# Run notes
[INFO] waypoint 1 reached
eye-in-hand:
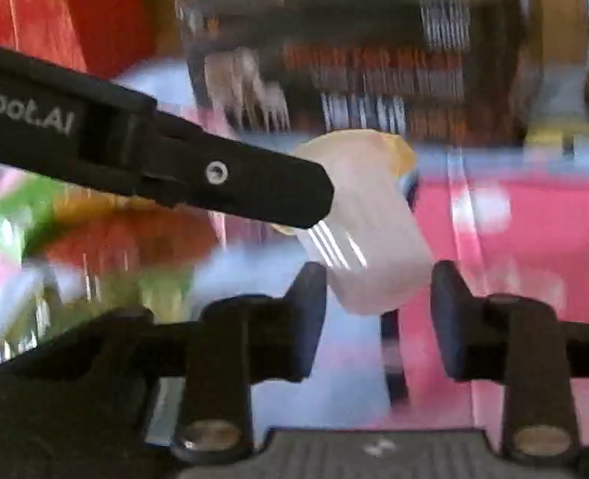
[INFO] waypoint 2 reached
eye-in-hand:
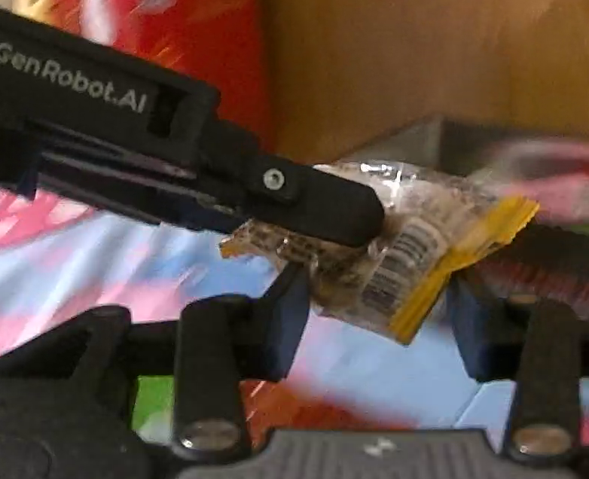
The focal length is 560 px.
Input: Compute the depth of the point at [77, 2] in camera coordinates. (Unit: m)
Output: Along the camera's viewing axis, the point at [77, 2] is 0.496 metres out.
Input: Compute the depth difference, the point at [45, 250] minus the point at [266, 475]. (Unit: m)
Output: Subtracting the depth of the point at [266, 475] from that of the point at [45, 250] gives 0.357 metres.
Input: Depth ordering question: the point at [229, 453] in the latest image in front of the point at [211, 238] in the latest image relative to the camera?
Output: yes
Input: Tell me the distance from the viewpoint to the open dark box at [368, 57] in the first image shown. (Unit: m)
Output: The distance between the lens and the open dark box at [368, 57] in the first image shown is 0.261 metres.
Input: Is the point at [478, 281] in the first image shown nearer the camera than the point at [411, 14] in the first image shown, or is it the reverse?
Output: From the camera's viewpoint, the closer of the point at [478, 281] in the first image shown and the point at [411, 14] in the first image shown is the point at [478, 281] in the first image shown.
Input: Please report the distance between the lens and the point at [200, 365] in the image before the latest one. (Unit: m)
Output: The point at [200, 365] in the image before the latest one lies at roughly 0.077 metres from the camera.
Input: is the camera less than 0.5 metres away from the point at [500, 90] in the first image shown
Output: yes
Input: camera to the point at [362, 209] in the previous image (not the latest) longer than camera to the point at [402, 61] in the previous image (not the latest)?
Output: no
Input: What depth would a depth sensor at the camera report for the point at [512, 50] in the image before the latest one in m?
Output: From the lens, the point at [512, 50] in the image before the latest one is about 0.238 metres away.
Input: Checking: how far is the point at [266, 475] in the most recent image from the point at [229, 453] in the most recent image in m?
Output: The point at [266, 475] in the most recent image and the point at [229, 453] in the most recent image are 0.007 metres apart.
